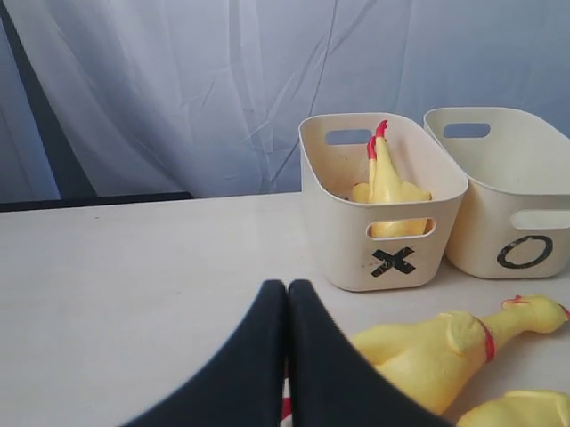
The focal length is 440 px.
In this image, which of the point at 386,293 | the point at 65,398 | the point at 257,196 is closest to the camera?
the point at 65,398

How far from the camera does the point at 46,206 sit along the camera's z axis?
1.036 metres

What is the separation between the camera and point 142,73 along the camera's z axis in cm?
78.5

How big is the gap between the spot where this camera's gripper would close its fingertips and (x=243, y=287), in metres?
0.455

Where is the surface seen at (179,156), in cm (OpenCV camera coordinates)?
(-21.3, -7.7, 89.8)

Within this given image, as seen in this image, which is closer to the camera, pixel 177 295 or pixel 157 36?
pixel 177 295

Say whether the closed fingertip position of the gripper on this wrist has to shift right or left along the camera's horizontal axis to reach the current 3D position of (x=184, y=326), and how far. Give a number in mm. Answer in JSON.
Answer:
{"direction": "left", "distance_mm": 116}

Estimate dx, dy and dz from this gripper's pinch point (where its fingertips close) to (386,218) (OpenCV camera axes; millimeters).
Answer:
(111, -5, 359)

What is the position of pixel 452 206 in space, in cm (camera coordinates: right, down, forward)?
(18.8, 1.4, 49.0)

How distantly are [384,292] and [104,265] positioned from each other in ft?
1.217

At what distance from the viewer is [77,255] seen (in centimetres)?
60.9

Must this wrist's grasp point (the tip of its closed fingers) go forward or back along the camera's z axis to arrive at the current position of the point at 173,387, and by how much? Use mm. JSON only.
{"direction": "forward", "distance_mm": 326}

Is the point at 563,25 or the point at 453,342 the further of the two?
the point at 563,25

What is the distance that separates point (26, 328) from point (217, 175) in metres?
0.472

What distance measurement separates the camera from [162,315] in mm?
523

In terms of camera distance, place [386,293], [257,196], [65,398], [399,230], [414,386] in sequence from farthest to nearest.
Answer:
1. [257,196]
2. [386,293]
3. [399,230]
4. [65,398]
5. [414,386]

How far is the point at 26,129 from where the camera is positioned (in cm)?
98.6

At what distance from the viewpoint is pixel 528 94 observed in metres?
0.864

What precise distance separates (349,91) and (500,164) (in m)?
0.288

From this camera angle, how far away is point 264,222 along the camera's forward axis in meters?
0.679

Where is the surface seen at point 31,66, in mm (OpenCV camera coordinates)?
(-468, -237, 822)

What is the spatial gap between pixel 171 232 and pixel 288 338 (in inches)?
22.96

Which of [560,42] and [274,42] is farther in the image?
[560,42]

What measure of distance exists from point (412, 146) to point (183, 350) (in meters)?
0.420

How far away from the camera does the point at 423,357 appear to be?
383 mm

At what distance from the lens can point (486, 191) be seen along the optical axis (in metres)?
0.505
